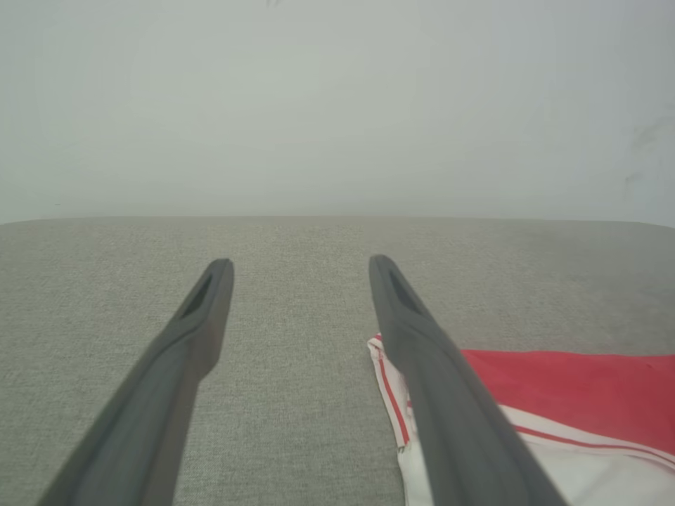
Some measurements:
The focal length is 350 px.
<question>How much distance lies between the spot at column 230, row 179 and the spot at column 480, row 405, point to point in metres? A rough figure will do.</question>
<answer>0.60 meters</answer>
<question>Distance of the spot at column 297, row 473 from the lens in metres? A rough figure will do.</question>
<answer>0.19 meters</answer>
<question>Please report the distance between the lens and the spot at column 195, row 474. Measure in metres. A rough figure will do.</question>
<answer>0.18 meters</answer>
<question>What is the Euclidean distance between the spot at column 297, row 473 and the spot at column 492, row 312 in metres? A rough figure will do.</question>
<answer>0.21 meters</answer>
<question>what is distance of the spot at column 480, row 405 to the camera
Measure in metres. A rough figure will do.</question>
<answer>0.06 meters</answer>
